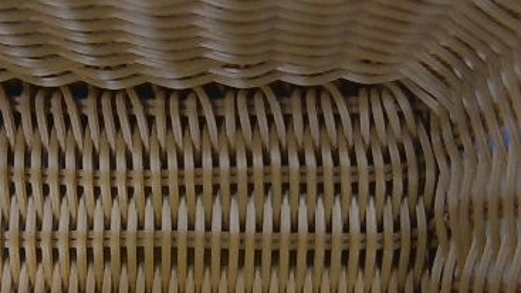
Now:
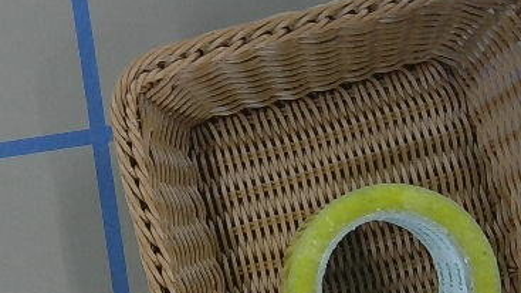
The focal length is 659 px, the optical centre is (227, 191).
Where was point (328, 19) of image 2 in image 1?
out of view
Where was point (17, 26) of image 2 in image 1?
out of view
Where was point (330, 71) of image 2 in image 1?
[181, 56]
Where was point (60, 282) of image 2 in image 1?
out of view
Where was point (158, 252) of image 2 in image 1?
out of view
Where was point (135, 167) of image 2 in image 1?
out of view
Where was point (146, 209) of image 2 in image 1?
out of view
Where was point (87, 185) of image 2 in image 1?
out of view
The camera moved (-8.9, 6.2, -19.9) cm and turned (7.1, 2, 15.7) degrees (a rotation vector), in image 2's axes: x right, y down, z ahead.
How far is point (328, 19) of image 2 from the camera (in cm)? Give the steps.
Same point in image 1: out of view, so can't triangulate
Estimated depth ≈ 35.4 cm
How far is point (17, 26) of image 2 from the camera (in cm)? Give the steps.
Same point in image 1: out of view, so can't triangulate
Estimated depth ≈ 42.3 cm
